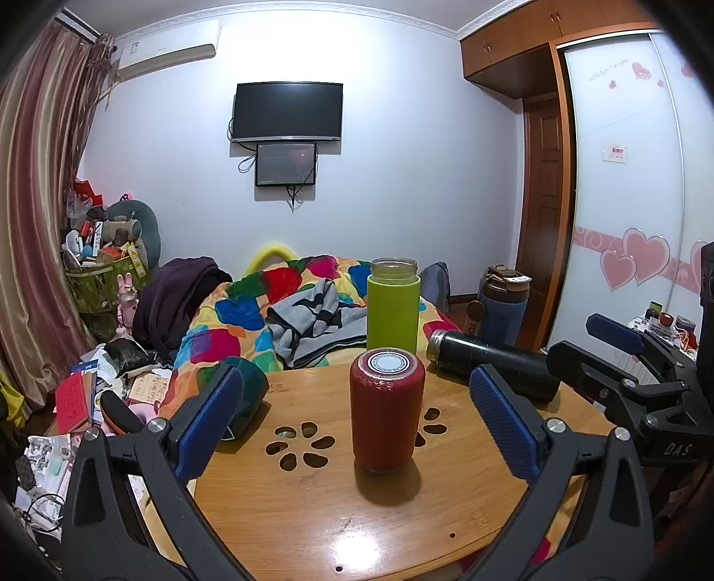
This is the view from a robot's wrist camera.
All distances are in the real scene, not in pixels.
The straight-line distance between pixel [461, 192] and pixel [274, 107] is 163 cm.
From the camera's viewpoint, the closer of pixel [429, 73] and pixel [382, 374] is pixel [382, 374].
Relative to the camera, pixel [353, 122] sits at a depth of 172 cm.
